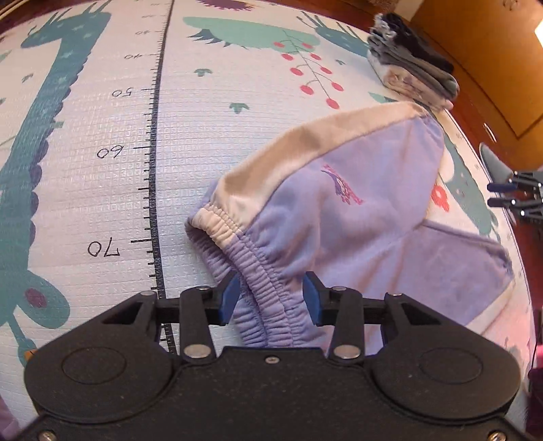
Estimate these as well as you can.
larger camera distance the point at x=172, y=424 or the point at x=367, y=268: The point at x=367, y=268.
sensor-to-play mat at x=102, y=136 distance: 8.6 inches.
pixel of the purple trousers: x=356, y=217
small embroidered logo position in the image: x=343, y=187
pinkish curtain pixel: No pinkish curtain visible.
